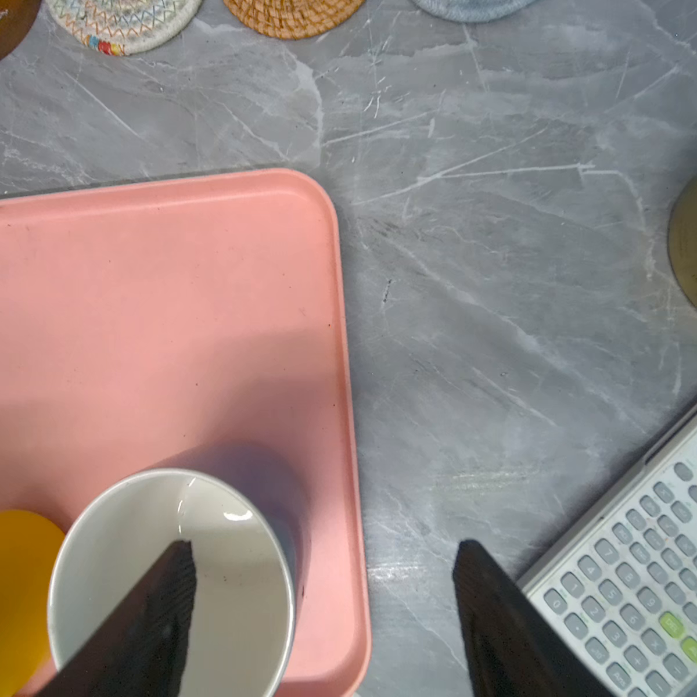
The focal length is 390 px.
what's the side-to-side gap from the fingers to the lavender mug at pixel (x=245, y=580)
In mm, please. No need to be exact. Use signs: + is left. -> 43
you need to point at the lavender mug at pixel (x=245, y=580) - up or down in your camera picture? -> down
What advance is still needed to bring the fingertips level with the lavender mug at pixel (x=245, y=580)? In mm, please. No need to be exact. -> 69
